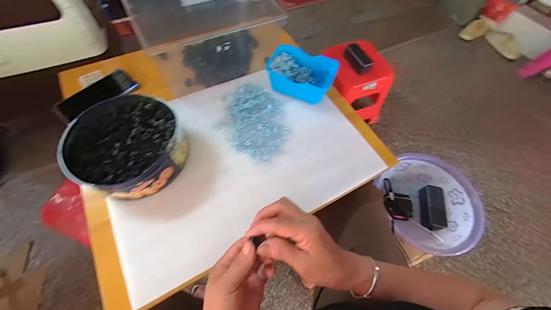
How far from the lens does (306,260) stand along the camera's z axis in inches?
10.45

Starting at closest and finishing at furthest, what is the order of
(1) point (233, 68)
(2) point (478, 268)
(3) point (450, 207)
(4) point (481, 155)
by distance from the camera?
(1) point (233, 68) → (3) point (450, 207) → (2) point (478, 268) → (4) point (481, 155)

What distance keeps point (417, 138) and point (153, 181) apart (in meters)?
1.163

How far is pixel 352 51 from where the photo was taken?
0.923m

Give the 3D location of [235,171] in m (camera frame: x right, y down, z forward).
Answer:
(-0.080, 0.034, 0.464)

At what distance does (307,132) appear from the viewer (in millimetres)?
529

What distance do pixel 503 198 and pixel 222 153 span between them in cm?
124.8

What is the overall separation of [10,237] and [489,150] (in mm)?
2050

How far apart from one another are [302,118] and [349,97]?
468mm

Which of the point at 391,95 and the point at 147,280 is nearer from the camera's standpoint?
the point at 147,280

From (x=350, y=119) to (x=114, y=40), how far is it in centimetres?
95.2

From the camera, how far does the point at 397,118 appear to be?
1.210m

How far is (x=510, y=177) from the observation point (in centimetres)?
106.2

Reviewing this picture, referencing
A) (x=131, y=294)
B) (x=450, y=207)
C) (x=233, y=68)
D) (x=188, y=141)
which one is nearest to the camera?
(x=131, y=294)

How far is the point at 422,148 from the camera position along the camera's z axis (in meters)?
1.102

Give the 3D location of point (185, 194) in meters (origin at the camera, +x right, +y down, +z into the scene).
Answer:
(-0.173, 0.075, 0.441)

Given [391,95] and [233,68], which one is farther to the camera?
[391,95]

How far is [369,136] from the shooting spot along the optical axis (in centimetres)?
52.7

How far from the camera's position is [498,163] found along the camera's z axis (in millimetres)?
1088

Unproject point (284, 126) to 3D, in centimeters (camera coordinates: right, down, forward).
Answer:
(2.0, -6.3, 52.1)

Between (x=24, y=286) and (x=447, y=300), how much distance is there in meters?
1.238

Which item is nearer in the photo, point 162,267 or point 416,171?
point 162,267

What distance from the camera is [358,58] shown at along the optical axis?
3.041 ft
